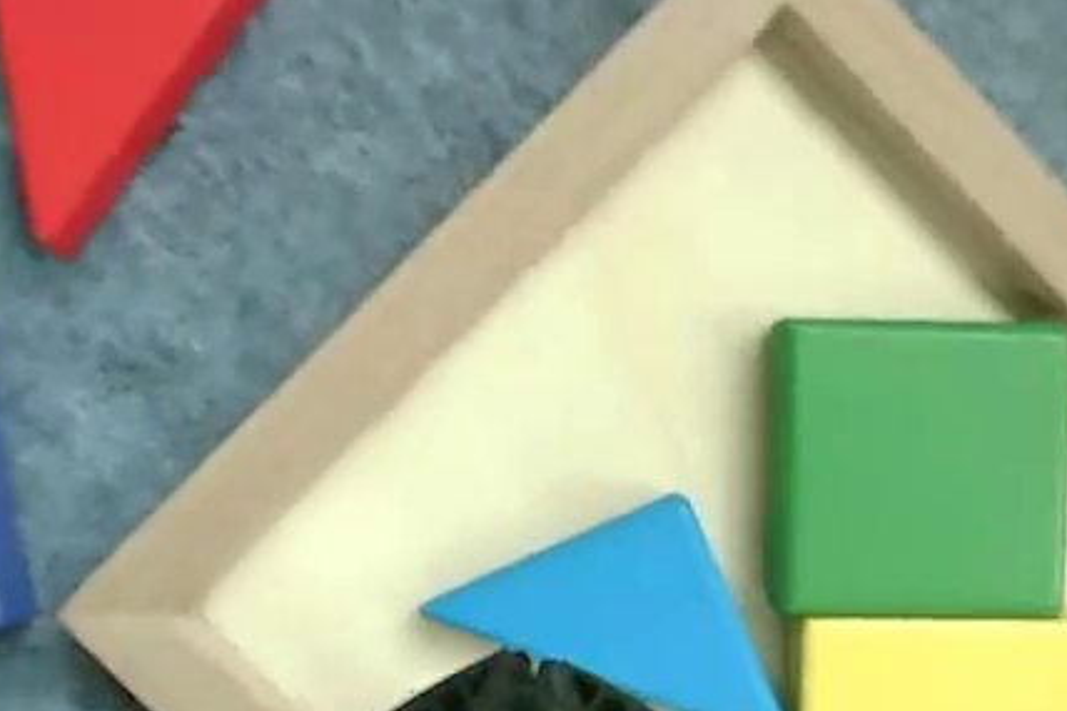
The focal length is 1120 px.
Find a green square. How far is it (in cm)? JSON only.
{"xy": [921, 472], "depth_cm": 13.4}
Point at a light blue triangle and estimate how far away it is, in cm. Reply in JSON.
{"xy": [624, 609], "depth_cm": 13.5}
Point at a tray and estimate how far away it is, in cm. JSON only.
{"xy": [437, 288], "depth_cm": 13.1}
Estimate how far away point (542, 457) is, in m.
0.14
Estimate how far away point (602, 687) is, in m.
0.11
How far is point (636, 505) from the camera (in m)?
0.14
